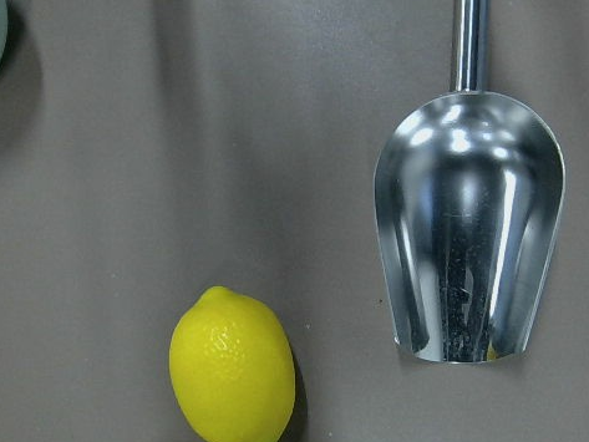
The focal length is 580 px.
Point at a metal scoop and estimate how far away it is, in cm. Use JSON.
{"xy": [471, 227], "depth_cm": 30.2}
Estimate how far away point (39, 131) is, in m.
0.37
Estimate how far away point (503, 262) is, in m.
0.30
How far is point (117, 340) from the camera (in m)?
0.36
